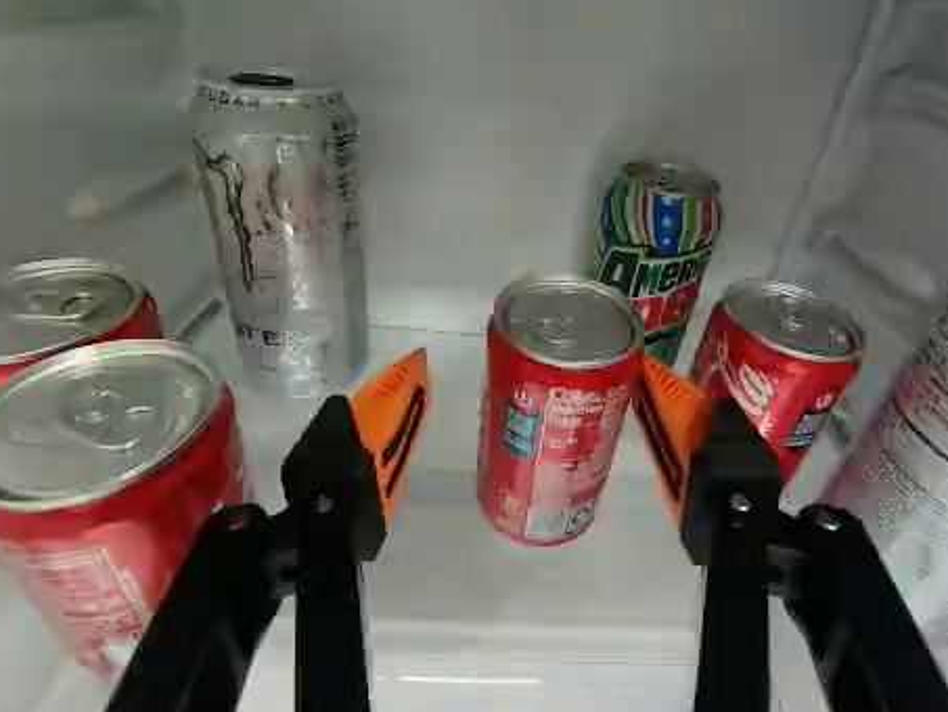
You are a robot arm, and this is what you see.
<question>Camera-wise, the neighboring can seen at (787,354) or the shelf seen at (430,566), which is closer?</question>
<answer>the neighboring can</answer>
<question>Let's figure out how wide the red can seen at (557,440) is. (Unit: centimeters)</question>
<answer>approx. 5.2 centimeters</answer>
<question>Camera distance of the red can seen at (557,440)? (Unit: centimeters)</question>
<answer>approx. 17.4 centimeters</answer>
